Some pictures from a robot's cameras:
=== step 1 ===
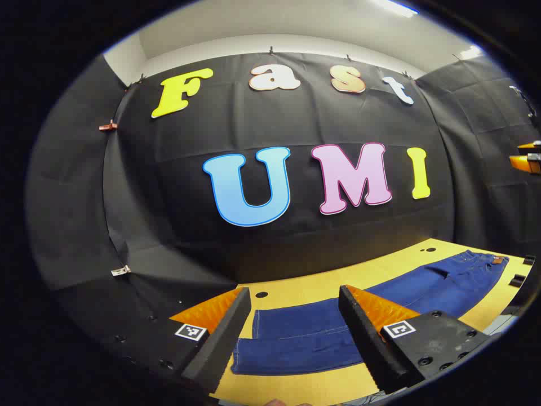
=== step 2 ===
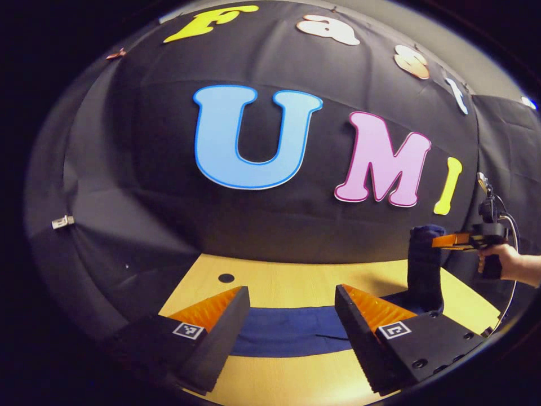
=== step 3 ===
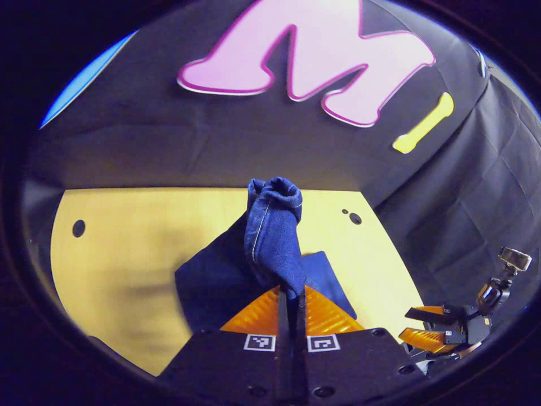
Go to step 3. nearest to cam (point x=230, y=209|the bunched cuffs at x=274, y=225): the bunched cuffs at x=274, y=225
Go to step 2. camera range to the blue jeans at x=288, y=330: 324 mm
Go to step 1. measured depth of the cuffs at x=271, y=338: 364 mm
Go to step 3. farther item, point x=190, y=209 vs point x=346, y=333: point x=190, y=209
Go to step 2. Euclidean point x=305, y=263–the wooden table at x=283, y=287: 159 mm
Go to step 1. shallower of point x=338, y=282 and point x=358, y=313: point x=358, y=313
